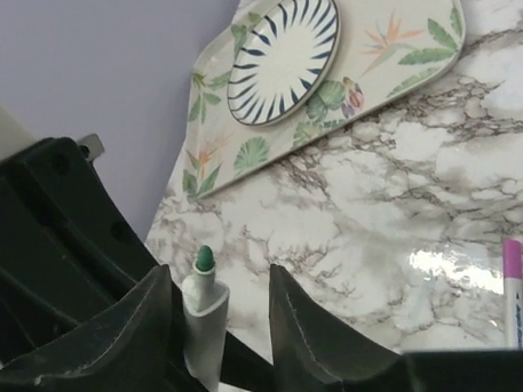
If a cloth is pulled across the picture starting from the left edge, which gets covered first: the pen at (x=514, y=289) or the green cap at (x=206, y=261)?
the green cap

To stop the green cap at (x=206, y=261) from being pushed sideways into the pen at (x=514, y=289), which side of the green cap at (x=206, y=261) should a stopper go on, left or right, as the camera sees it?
right

